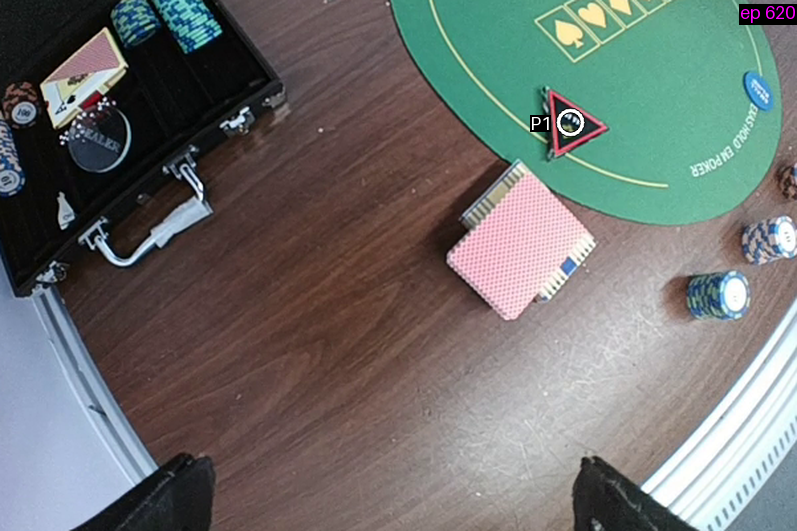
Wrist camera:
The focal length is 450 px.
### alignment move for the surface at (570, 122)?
That's 15.3 cm right and 4.8 cm up.

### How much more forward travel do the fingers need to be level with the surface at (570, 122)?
The surface at (570, 122) is 29.8 cm ahead.

